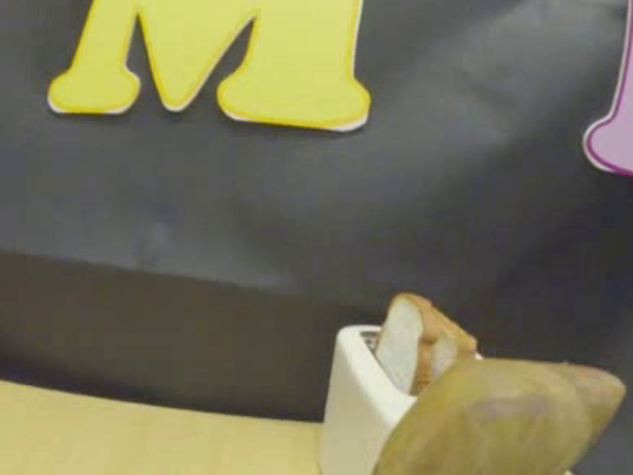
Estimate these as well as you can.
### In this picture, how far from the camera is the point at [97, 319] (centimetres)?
55 centimetres.

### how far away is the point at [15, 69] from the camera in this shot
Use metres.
0.53 metres.

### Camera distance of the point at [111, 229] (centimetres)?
54 centimetres.

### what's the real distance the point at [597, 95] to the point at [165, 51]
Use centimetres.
44 centimetres.

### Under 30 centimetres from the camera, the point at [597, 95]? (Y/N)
N.

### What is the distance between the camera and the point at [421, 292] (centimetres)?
53 centimetres.

